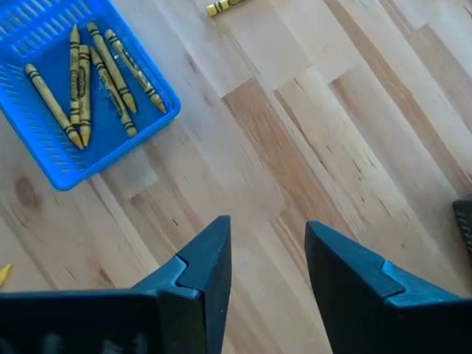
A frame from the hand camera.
| the blue basket @ (12, 34) offset from the gripper tips along pointing direction | 194 mm |
| the yellow crayon @ (36, 79) relative offset (hand frame) | Left: 201 mm, then up: 38 mm, then forward: 204 mm |
| the blue basket @ (12, 34) left or right of hand | Left |
